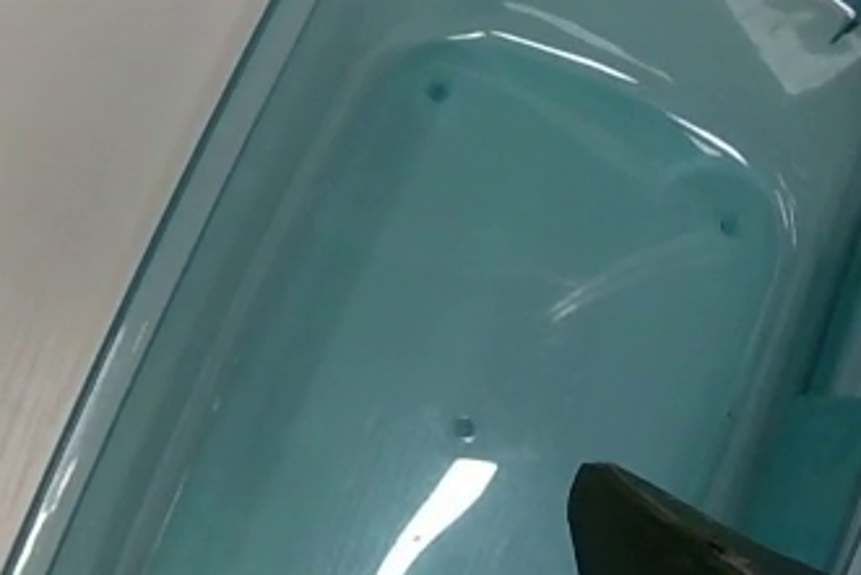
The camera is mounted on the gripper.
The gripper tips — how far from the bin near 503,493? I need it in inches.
10.5 in
